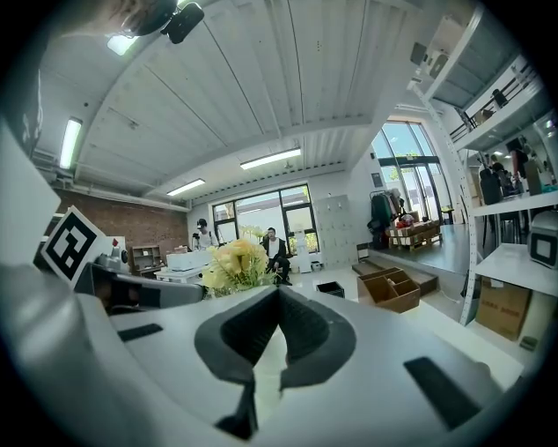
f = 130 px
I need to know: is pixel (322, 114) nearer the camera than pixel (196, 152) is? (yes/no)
yes
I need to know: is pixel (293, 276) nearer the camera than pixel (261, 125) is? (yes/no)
no
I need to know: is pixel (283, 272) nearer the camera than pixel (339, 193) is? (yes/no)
yes
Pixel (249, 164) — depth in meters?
2.31 m
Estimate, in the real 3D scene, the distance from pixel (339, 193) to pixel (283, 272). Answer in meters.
2.62 m
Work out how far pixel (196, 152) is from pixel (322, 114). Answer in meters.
2.31 m
